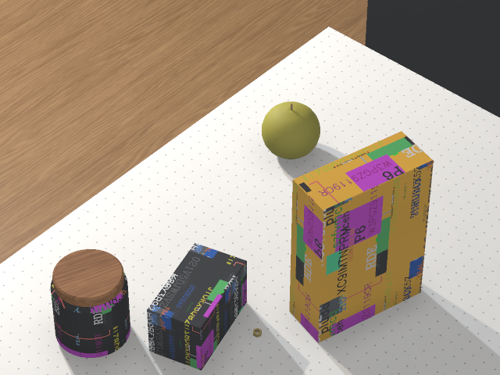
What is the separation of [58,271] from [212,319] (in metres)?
0.18

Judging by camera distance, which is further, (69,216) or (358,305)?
(69,216)

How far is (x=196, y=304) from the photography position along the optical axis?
2.05 metres

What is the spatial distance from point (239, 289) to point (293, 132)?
0.887ft

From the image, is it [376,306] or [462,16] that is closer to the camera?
[376,306]

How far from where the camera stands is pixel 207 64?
3.53 meters

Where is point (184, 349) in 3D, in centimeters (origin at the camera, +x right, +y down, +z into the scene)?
(-7.5, 18.6, 206.3)

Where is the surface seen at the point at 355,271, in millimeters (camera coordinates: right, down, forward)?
(120, 96, 2061)

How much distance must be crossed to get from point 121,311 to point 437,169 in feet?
1.64

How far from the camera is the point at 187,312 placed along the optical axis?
2043mm

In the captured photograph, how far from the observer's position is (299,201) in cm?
200.1

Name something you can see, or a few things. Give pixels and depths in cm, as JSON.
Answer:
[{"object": "jar", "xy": [91, 303], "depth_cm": 202.4}]

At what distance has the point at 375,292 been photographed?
2110 millimetres

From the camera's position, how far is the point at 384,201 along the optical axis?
201.2 cm

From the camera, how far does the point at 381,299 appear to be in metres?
2.13

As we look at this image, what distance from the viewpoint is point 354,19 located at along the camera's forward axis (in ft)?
11.92

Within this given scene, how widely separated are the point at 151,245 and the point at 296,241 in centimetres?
24.7

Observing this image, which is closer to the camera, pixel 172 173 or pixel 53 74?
pixel 172 173
